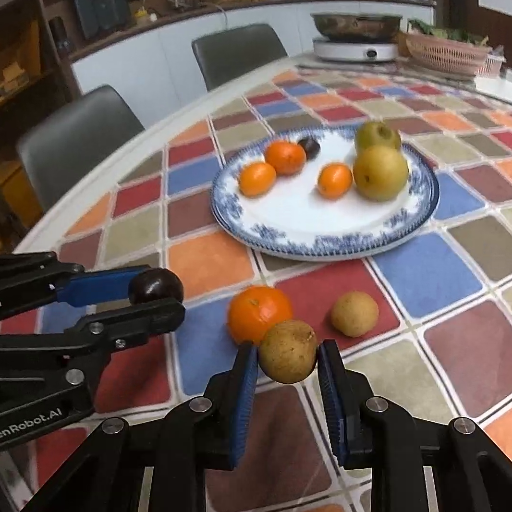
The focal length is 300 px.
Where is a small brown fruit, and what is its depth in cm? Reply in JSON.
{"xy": [287, 351], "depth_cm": 11.1}
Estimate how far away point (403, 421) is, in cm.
6.6
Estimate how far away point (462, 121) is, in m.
0.364
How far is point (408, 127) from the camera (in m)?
0.351
